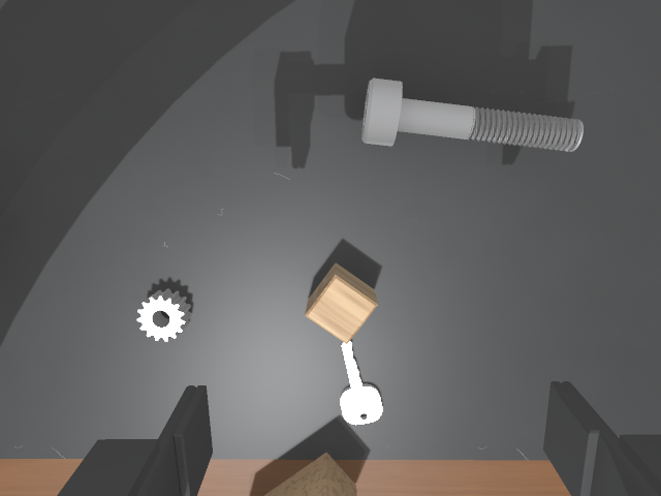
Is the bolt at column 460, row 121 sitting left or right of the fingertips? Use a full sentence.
To grasp the bolt at column 460, row 121, the jaws have to slide right.

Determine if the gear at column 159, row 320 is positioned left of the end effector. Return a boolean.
True

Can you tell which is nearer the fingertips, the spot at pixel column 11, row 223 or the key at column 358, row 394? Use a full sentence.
Between the spot at pixel column 11, row 223 and the key at column 358, row 394, the closer to the fingers is the key at column 358, row 394.

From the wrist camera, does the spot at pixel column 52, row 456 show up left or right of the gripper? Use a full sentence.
To center on the spot at pixel column 52, row 456, the arm must translate left.

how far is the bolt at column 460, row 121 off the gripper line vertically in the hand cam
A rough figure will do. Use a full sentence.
In the end effector frame, the vertical misalignment between the approach axis and the bolt at column 460, row 121 is 8cm up.

